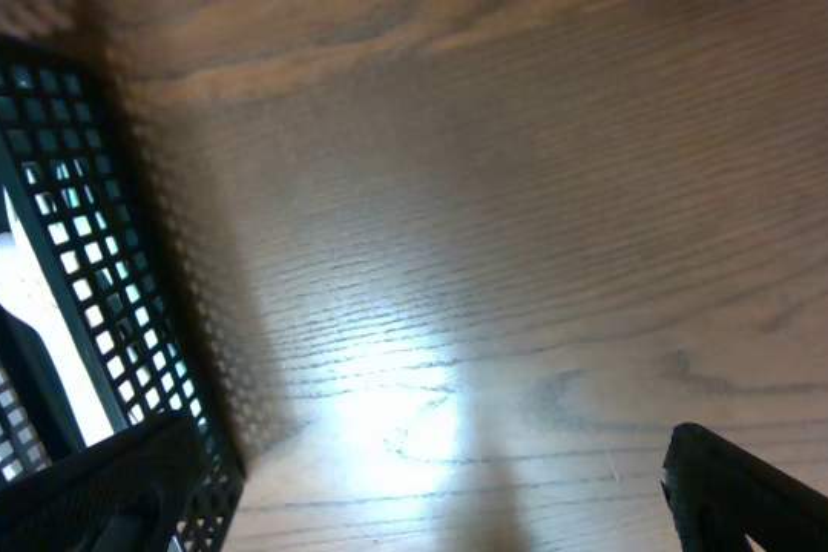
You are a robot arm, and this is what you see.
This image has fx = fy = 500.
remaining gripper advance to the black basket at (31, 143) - 12.0 cm
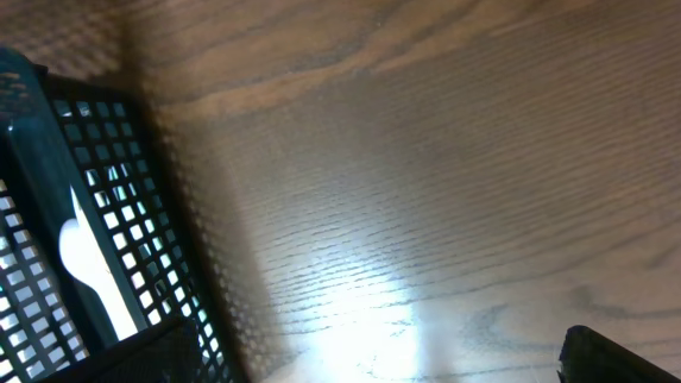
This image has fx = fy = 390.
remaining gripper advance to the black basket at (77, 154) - 11.3 cm
